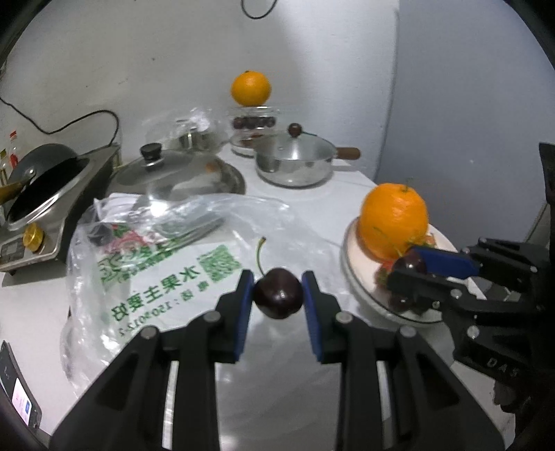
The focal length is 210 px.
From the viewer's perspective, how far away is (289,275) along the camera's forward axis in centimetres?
11.4

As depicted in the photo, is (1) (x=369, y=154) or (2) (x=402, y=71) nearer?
(2) (x=402, y=71)

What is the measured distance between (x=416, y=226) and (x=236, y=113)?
1.467 ft

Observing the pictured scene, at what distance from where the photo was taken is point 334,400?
5.17 inches

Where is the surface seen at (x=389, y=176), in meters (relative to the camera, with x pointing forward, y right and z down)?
(0.556, 0.335, -0.144)

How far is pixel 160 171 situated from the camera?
31.1cm

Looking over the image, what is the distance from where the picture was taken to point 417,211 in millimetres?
196

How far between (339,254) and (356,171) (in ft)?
0.933

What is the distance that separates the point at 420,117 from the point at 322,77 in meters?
0.340

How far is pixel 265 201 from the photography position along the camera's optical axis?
0.243 meters

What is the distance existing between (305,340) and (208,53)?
26.05 inches

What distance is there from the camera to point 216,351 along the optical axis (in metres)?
0.065

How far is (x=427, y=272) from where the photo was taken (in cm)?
12.5

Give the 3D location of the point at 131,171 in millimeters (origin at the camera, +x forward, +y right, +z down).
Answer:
(306, -258, -95)

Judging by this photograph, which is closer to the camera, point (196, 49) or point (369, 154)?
point (196, 49)

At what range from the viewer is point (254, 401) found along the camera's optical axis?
131mm

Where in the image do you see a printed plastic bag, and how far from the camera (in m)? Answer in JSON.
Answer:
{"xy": [156, 257], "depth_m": 0.248}

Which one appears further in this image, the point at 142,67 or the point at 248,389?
the point at 142,67

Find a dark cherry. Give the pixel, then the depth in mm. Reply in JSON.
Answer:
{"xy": [278, 297], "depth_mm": 103}
